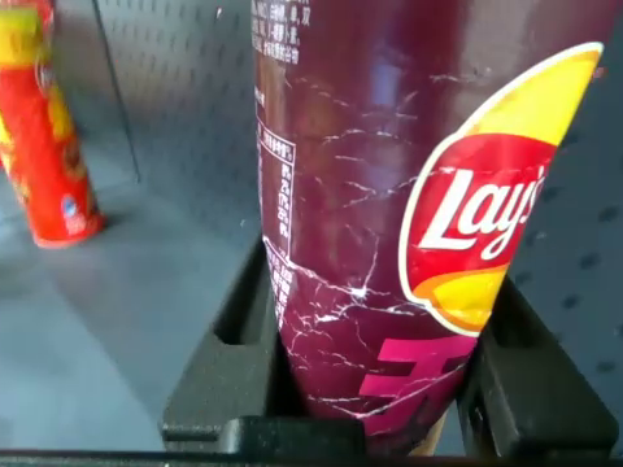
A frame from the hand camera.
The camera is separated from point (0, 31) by 32.4cm.
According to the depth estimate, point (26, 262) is 40.6cm from the camera.
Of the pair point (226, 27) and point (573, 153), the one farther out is point (226, 27).
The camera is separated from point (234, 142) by 38.1cm.
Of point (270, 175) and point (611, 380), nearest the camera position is point (270, 175).
